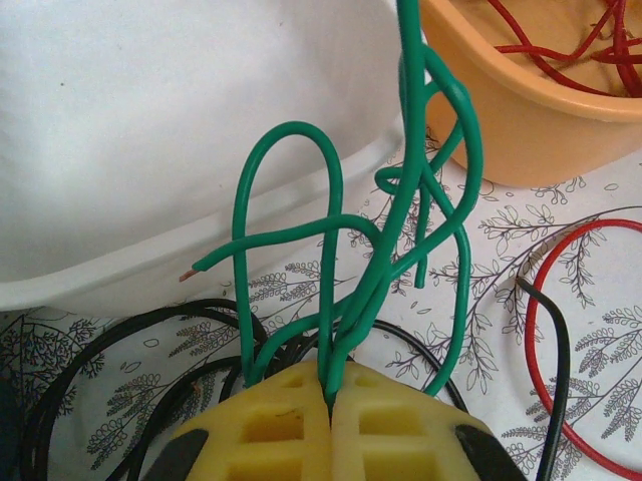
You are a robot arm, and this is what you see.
<question>I want to know how far point x=297, y=37 is from the white bin located at x=150, y=120. [millimeters]</question>
<answer>87 mm</answer>
<question>I want to know how far point x=525, y=329 is from point x=192, y=338. [millimeters]</question>
<answer>126 mm</answer>
<question>I want to know how far point x=579, y=317 is from point x=592, y=132. [millimeters]</question>
<answer>72 mm</answer>
<question>I want to know how far point x=286, y=442 is from point x=129, y=297. [millimeters]</question>
<answer>82 mm</answer>
<question>Tell which is farther away: the white bin located at x=150, y=120 or point x=286, y=442.</question>
<answer>The white bin located at x=150, y=120</answer>
<question>Quick one: depth of point x=525, y=329 in millimeters?</question>
<answer>147 mm</answer>
<question>Could you estimate how much farther point x=192, y=338 is from the camera than point x=592, y=132 in millimeters?</question>
<answer>25 mm</answer>
<question>What's the range from the camera to point x=129, y=297 in millimeters?</question>
<answer>120 mm</answer>
